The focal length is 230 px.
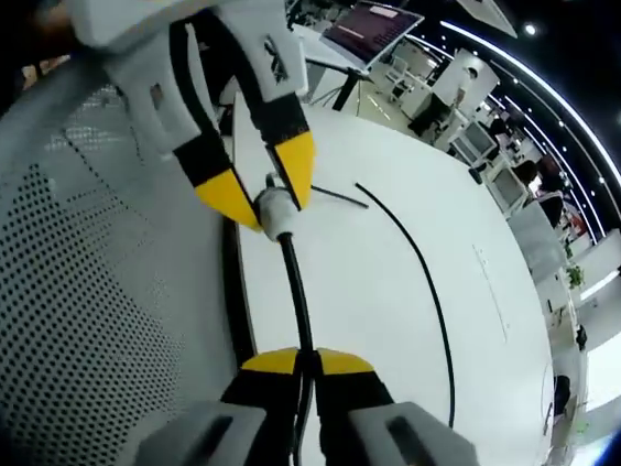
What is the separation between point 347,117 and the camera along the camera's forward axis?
0.602 meters

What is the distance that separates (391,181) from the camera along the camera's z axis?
488 mm

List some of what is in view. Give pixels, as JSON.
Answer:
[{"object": "thin cable", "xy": [293, 279]}]

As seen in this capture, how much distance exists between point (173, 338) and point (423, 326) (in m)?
0.333

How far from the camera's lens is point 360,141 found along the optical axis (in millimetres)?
540

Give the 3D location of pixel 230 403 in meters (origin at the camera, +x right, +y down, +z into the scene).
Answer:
(-0.027, 0.057, 0.060)

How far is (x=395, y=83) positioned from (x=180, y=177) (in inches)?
206.97

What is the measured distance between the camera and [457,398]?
0.825ft

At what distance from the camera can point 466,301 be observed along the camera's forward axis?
0.381m

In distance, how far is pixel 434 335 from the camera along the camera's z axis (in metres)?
0.303

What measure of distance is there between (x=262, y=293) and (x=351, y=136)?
453 millimetres

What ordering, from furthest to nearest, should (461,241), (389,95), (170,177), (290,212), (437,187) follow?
(389,95) > (437,187) > (461,241) > (170,177) > (290,212)

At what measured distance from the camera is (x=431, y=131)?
344.0 centimetres

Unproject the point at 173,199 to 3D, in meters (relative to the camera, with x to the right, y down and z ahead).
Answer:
(-0.176, -0.045, 0.262)

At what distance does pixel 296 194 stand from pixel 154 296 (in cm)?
18.8

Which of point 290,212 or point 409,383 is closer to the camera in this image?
point 290,212

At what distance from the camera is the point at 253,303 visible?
0.768 feet

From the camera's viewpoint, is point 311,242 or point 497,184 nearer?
point 311,242
